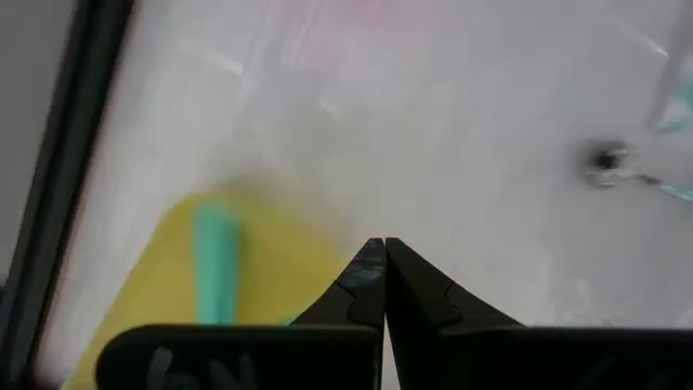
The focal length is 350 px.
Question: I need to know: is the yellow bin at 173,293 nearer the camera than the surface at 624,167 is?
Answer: yes

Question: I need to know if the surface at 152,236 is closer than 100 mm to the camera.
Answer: no

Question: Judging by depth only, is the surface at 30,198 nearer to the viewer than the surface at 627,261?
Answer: yes

